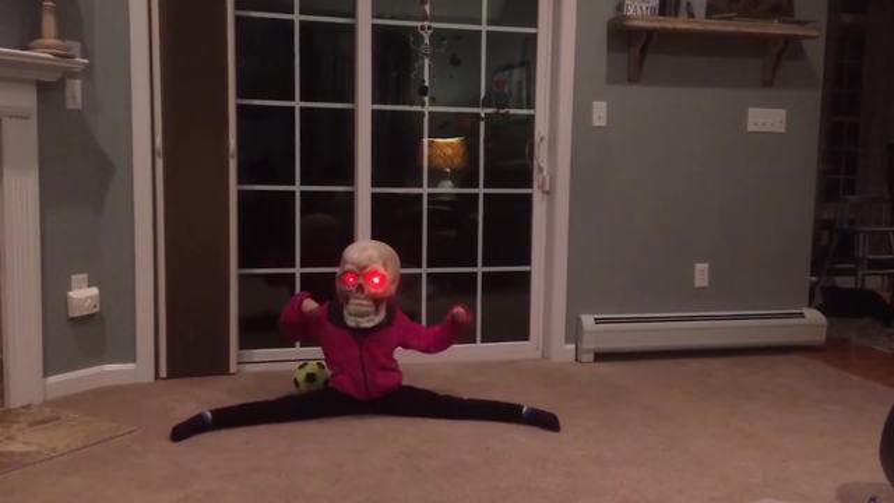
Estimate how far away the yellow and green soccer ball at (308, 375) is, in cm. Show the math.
Edge pixels: (293, 376), (329, 375)
Real size ≈ 13.7 cm
Size in pixels = √((329 - 293)² + (376 - 375)²) = 36 px
Focal length ≈ 840 px
Depth = focal length · real size / size in pixels = 840 · 13.7 / 36 = 319.7 cm
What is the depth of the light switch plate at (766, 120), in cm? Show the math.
Edge pixels: (746, 119), (786, 121)
Real size ≈ 19.3 cm
Size in pixels = √((786 - 746)² + (121 - 119)²) = 40 px
Depth = focal length · real size / size in pixels = 840 · 19.3 / 40 = 405.3 cm
